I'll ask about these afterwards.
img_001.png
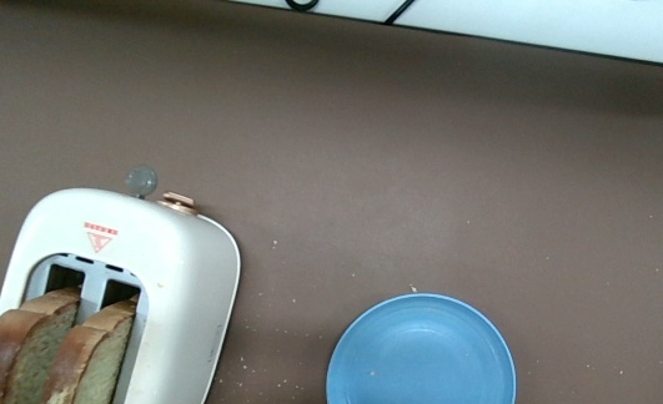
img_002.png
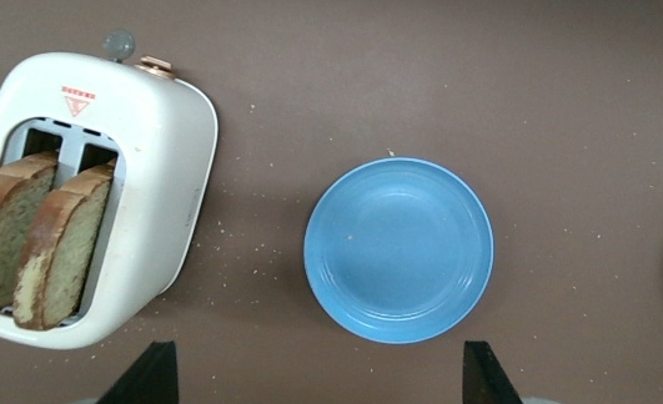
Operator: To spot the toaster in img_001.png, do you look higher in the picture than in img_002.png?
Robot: no
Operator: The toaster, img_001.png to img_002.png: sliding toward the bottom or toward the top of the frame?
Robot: toward the top
